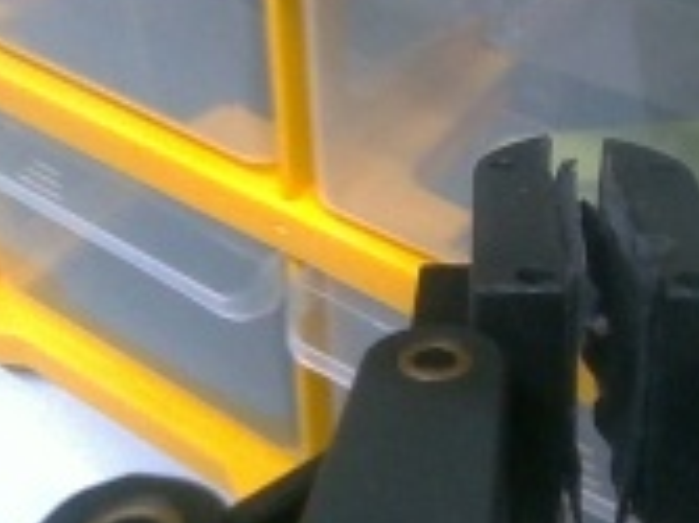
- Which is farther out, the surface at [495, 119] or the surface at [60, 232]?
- The surface at [60, 232].
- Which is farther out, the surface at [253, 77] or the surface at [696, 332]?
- The surface at [253, 77].
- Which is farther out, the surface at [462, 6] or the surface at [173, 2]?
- The surface at [173, 2].
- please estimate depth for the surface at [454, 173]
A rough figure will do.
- 14 centimetres.
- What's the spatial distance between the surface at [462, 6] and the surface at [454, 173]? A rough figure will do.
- 3 centimetres.
